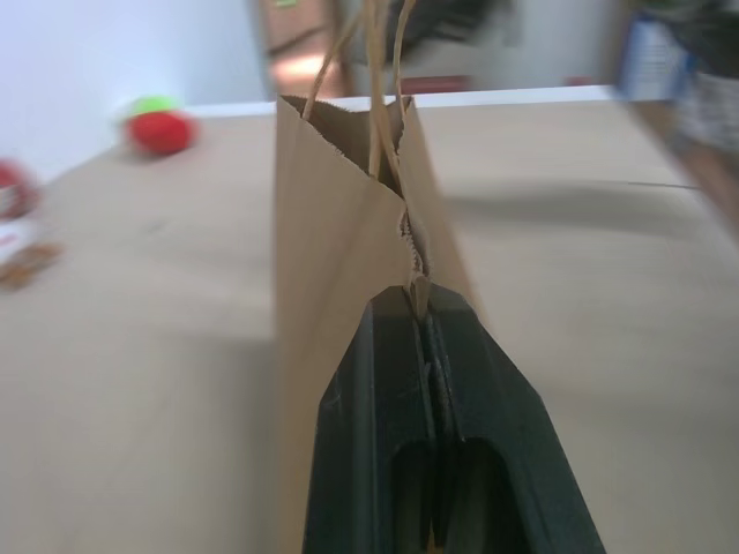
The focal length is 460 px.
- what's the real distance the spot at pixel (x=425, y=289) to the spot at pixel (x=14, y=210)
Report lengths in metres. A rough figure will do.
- Best guess: 0.58 m.
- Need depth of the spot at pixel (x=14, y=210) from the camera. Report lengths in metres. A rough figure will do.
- 0.49 m, roughly.
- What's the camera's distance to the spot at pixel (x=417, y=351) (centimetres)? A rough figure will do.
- Its depth is about 7 cm.
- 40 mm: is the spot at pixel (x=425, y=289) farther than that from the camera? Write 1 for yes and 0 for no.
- 1
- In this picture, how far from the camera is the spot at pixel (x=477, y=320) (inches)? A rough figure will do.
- About 3 in from the camera.
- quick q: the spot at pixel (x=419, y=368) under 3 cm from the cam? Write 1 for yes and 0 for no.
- 0
